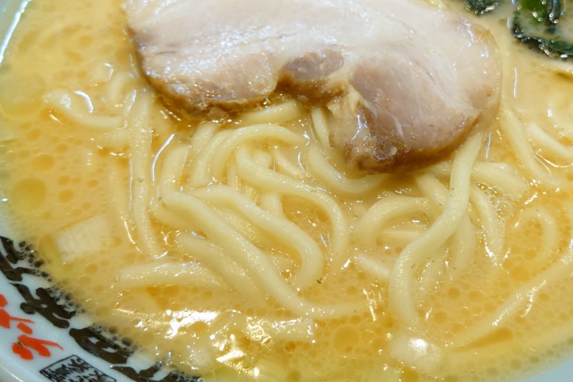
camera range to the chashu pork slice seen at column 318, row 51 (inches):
7.3
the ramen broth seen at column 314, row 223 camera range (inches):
6.7
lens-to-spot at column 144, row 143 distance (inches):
7.0
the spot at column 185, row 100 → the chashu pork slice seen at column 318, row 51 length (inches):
1.2
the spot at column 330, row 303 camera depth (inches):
6.2
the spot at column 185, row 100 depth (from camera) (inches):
7.1
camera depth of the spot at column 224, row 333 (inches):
6.0
